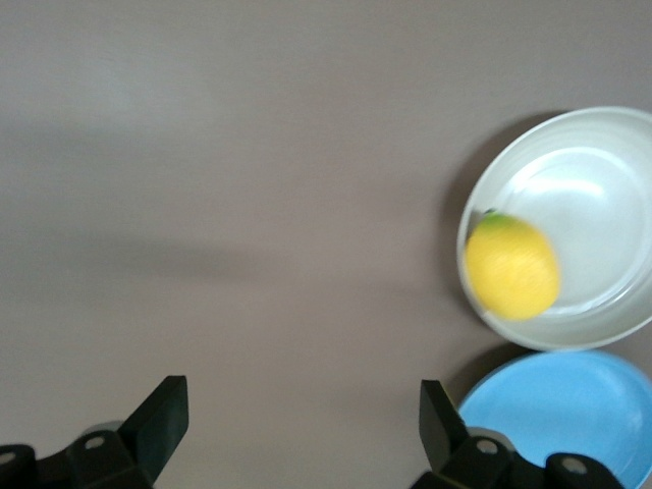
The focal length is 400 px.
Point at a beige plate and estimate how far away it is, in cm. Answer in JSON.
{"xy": [596, 173], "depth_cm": 31.3}
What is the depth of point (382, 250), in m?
0.337
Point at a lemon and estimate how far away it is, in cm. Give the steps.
Pixel: (512, 268)
Edge pixels: (469, 235), (554, 303)
Size in pixels = sqrt((554 - 469)^2 + (303 - 235)^2) = 109 px
Real size: about 7.7 cm
Distance from the camera = focal length * real size / size in pixels = 400 * 7.7 / 109 = 28.3 cm
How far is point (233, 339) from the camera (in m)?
0.358
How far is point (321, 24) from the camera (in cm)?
29.3
